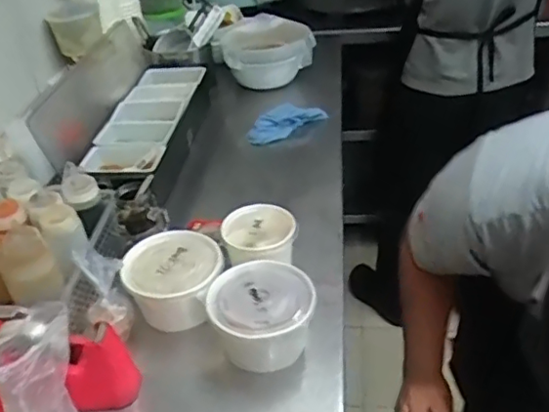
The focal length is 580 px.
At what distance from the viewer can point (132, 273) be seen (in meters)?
0.783

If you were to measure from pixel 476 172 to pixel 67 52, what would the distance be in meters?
0.878

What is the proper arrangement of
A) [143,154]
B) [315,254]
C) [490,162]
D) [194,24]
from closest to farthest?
1. [490,162]
2. [315,254]
3. [143,154]
4. [194,24]

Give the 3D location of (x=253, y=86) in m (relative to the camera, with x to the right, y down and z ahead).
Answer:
(-0.052, -0.295, 1.437)

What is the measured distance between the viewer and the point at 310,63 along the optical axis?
132.9 centimetres

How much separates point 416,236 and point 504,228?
13.9 cm

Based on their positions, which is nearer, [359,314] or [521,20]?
[521,20]

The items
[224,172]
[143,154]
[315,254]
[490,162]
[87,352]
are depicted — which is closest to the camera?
[87,352]

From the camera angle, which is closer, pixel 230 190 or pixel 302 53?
pixel 302 53

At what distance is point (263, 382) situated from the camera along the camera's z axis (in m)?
0.742

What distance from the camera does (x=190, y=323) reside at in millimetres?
837

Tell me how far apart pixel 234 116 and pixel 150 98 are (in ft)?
1.254

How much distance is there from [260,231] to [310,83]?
2.087ft

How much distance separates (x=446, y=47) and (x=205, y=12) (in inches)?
23.20

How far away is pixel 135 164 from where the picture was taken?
3.491ft

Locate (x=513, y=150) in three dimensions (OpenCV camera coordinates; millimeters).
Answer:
(300, -69, 733)

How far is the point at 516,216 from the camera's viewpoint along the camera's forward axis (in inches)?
25.13

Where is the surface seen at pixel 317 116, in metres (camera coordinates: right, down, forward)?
(0.093, -0.192, 1.253)

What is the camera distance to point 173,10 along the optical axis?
1557 mm

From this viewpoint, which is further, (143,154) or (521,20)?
(521,20)

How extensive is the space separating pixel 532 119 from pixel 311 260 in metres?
0.371

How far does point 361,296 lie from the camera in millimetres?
2077

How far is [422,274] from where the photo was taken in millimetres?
835
